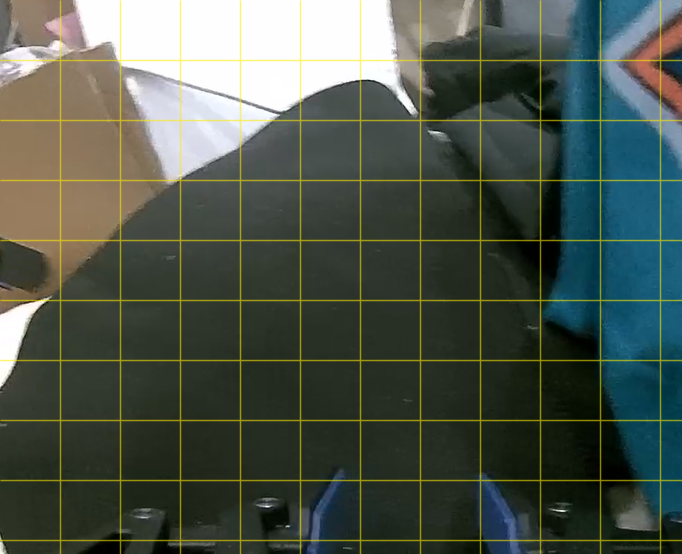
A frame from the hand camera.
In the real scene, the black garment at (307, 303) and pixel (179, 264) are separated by 75 mm, point to point.
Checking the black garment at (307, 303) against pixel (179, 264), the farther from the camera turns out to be pixel (179, 264).
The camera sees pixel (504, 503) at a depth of 97 mm.
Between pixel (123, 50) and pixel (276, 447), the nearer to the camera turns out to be pixel (276, 447).
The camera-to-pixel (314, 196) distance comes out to 272 mm.
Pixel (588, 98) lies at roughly 163 mm from the camera.
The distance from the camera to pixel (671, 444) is 130 mm.
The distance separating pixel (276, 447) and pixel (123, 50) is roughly 349 mm.
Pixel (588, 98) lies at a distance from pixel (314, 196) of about 143 mm.
